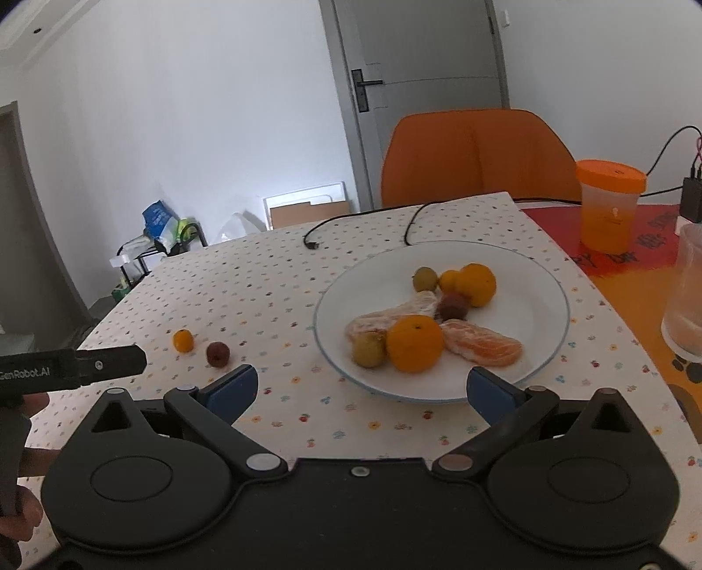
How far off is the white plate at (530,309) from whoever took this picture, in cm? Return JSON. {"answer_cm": 25.1}
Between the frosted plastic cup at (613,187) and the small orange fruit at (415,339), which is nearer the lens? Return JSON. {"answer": "small orange fruit"}
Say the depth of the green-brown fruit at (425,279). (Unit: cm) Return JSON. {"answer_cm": 31.0}
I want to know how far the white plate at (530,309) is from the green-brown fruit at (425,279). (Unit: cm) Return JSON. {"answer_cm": 10.4}
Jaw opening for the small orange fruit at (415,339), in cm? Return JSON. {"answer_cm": 4.1}
